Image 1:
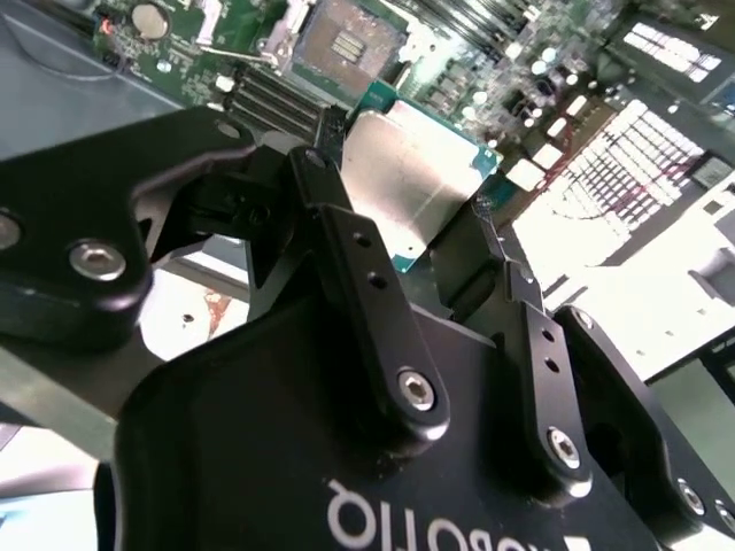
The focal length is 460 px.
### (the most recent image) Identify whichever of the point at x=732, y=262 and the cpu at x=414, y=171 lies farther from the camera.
the point at x=732, y=262

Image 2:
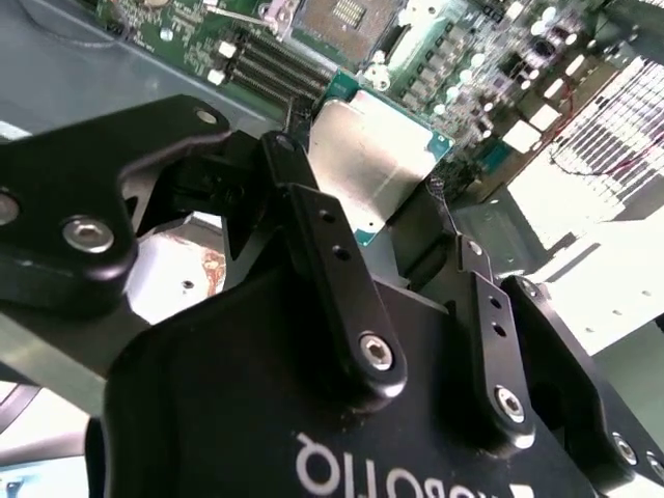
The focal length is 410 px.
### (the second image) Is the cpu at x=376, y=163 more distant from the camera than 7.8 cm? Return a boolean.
true

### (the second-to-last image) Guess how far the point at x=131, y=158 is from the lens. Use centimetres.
8.4 cm

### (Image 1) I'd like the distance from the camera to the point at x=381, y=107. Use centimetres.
14.3 cm

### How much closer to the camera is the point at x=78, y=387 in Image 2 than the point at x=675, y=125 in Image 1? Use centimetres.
18.1 cm

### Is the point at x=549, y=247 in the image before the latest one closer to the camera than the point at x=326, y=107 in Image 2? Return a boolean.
false

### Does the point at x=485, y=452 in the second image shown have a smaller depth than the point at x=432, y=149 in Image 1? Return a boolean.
true

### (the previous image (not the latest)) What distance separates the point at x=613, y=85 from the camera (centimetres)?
29.4 cm

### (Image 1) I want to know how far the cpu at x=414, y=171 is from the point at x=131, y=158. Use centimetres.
8.9 cm

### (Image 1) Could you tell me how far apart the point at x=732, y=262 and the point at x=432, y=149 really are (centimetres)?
43.8 cm

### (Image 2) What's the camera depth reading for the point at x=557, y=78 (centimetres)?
28.6 cm

